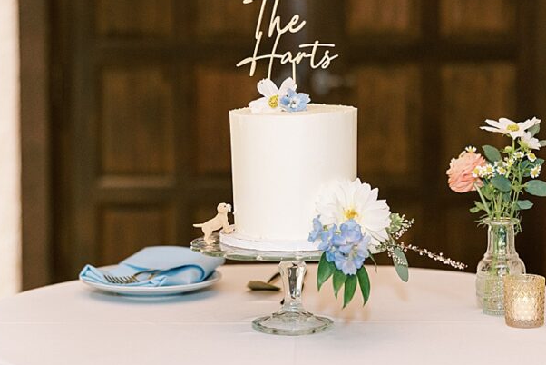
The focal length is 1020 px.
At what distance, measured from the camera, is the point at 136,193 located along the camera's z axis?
3449 mm

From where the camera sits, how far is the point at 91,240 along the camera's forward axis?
11.4 ft

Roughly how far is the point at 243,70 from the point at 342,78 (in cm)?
33

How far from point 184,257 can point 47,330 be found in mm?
359

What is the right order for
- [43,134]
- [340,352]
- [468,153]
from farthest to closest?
[43,134]
[468,153]
[340,352]

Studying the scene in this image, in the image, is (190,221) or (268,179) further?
(190,221)

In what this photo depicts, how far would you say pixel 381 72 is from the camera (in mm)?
3400

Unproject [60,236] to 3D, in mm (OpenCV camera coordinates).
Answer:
(-720, 182, 3487)

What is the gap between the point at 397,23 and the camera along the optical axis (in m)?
3.39

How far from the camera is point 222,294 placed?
186 centimetres

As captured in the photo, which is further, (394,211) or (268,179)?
(394,211)

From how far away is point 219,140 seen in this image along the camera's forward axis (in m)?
3.44

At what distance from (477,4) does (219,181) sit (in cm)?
104

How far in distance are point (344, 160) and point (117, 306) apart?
498 mm

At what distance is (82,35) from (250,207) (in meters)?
2.03

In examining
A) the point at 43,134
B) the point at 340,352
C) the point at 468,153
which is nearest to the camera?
the point at 340,352

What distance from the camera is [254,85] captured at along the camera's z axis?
3415 millimetres

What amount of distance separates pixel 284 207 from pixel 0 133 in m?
2.08

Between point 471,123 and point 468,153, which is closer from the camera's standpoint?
point 468,153

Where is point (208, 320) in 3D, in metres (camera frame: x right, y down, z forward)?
(-0.10, 0.22, 1.66)

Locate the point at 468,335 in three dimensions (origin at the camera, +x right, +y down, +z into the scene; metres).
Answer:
(0.29, 0.23, 1.54)

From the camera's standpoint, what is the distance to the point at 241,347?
1481 mm

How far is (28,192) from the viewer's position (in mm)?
3395
